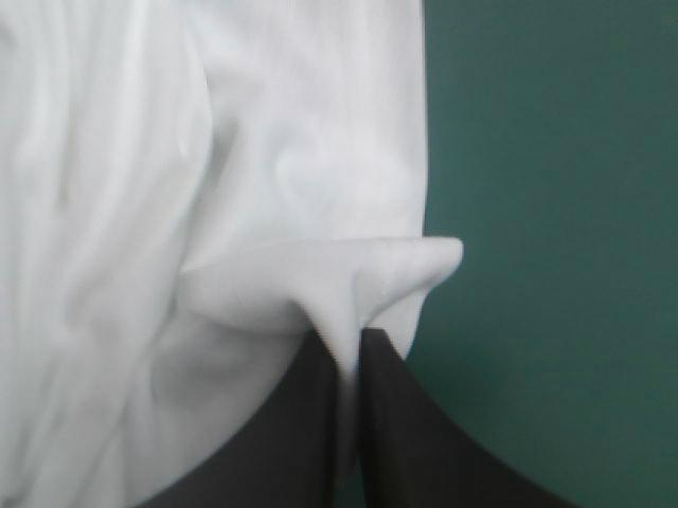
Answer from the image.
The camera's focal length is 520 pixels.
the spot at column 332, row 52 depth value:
16.0 centimeters.
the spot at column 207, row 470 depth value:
6.7 centimeters.
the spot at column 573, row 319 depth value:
16.0 centimeters.
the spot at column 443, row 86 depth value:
16.1 centimeters.
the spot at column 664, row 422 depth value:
16.0 centimeters.
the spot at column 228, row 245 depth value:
14.0 centimeters.
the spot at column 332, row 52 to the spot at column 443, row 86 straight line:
3.6 centimeters.
